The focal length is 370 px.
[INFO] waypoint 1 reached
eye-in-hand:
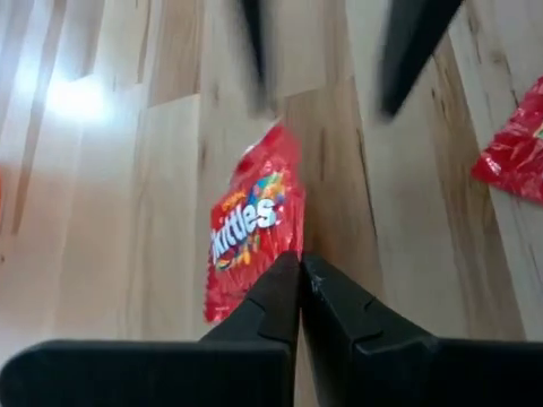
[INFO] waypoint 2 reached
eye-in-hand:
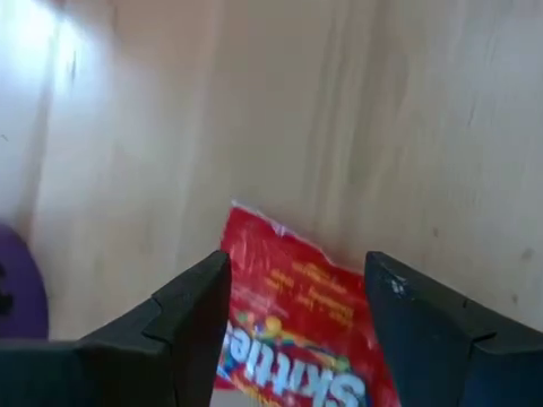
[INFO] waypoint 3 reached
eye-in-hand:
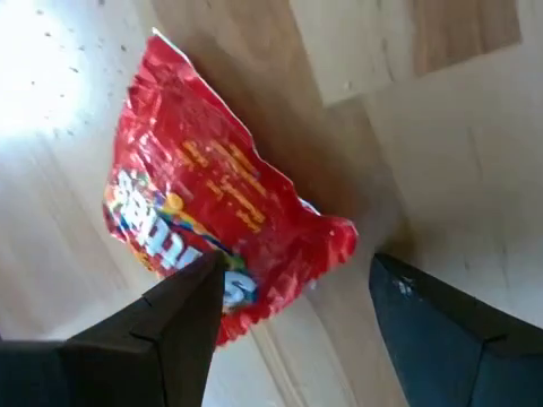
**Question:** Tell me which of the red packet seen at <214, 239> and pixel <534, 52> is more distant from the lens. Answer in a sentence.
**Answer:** The red packet seen at <214, 239> is further.

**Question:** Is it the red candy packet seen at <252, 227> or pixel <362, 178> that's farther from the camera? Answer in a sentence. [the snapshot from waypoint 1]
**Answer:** Pixel <362, 178> is further.

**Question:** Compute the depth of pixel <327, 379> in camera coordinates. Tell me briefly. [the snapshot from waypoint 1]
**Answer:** Looks like 75mm.

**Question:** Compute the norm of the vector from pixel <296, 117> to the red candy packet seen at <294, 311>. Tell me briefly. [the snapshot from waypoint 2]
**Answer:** roughly 71mm

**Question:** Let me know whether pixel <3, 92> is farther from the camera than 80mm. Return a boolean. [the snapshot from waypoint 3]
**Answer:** True

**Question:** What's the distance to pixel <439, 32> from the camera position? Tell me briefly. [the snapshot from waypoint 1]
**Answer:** 104mm, roughly.

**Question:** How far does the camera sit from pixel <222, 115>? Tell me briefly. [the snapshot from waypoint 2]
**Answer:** 149mm, roughly.

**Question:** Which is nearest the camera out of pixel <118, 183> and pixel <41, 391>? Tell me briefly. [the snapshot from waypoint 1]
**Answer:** Pixel <41, 391>, it seems.

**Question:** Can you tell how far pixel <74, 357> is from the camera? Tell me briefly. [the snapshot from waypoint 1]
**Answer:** Estimated at 34mm.

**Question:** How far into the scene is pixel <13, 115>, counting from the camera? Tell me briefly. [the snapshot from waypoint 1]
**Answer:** Depth: 277mm.

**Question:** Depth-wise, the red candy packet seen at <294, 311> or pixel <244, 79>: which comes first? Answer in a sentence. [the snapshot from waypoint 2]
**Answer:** The red candy packet seen at <294, 311> is closest.

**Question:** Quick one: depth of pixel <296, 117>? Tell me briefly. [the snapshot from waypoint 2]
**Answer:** About 139mm from the camera.

